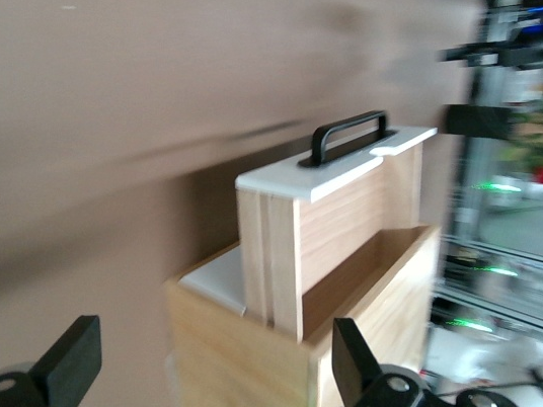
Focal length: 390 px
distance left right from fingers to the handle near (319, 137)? Maybe 3.3 inches to the right.
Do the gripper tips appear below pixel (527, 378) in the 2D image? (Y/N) N.
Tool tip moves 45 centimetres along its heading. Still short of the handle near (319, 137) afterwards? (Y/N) N
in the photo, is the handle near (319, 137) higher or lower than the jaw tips The handle near (319, 137) is higher in the photo.
